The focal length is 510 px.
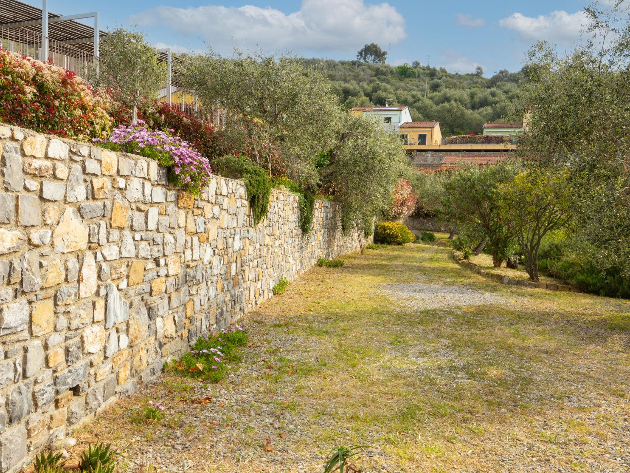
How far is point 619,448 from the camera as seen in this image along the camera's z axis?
423cm

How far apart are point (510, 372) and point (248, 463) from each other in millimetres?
3870

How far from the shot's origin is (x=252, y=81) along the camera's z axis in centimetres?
1306

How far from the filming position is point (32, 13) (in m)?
16.5

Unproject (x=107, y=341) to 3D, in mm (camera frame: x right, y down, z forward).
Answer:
(-1860, 944, 4571)

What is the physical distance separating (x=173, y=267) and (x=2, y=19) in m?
15.7

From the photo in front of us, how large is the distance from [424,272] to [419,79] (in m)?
68.3

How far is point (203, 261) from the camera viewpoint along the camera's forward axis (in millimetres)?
6888

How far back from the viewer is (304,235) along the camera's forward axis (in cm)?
1464

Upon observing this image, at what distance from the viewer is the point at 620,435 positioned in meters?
4.50

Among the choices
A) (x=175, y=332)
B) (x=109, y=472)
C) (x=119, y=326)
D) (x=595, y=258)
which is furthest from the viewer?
(x=595, y=258)

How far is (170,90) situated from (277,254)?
481 inches

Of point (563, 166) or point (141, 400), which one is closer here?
point (141, 400)

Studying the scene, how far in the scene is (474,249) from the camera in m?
23.8

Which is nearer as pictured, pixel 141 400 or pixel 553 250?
pixel 141 400

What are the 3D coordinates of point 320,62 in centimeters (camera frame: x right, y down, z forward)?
(18, -564, 1665)

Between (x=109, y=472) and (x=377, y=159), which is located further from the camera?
(x=377, y=159)

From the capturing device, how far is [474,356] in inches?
274

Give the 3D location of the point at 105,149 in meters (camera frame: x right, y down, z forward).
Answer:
(-1.89, -0.78, 4.67)

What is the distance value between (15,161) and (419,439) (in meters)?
3.75

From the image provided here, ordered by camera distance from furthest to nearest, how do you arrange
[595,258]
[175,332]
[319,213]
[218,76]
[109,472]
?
[319,213] → [218,76] → [595,258] → [175,332] → [109,472]

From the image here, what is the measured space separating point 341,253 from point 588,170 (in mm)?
12737

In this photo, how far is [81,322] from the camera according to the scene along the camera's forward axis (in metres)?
4.16
